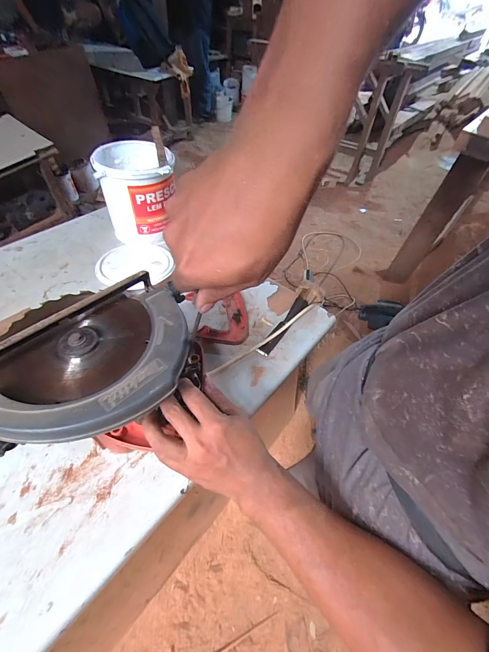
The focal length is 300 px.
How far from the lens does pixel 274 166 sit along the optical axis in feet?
0.554

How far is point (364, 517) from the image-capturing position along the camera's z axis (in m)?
0.315

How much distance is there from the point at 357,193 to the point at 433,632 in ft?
8.782

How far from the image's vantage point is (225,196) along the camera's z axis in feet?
0.604

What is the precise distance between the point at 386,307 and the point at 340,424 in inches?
52.79

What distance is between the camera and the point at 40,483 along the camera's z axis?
0.404m

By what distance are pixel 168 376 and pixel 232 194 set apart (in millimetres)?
186

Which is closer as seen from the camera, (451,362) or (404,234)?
(451,362)

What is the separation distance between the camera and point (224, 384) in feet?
1.735

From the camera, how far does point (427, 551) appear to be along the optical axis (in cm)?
27.8

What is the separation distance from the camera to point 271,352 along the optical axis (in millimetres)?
593

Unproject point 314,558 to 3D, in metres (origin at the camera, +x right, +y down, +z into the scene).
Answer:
(0.066, 0.219, 0.280)

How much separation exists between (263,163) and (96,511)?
1.487ft

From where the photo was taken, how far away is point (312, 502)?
313 millimetres

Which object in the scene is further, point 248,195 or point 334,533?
point 334,533

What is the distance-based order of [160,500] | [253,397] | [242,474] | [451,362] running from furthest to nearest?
[253,397] > [160,500] > [242,474] > [451,362]

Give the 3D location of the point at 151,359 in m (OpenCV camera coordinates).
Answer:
(-0.094, 0.034, 0.302)

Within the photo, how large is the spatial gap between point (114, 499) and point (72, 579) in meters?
0.086

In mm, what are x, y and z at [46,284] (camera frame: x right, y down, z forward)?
(-441, -92, 661)

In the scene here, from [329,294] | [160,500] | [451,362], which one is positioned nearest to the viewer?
[451,362]

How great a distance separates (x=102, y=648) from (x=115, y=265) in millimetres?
914

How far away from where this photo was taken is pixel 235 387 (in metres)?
0.531

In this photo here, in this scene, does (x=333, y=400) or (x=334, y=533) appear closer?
(x=334, y=533)
